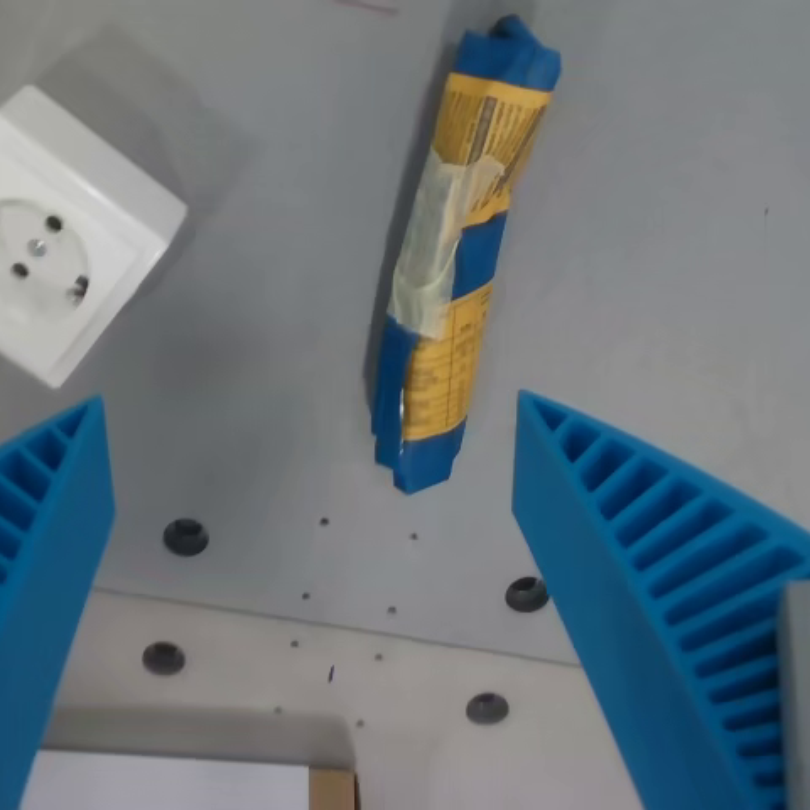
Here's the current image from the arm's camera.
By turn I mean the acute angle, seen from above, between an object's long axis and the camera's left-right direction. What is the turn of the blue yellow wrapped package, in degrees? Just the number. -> 79
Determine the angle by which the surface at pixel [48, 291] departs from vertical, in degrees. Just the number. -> 41
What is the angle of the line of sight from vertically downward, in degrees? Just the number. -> 26
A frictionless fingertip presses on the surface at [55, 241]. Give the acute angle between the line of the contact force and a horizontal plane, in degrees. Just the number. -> 64
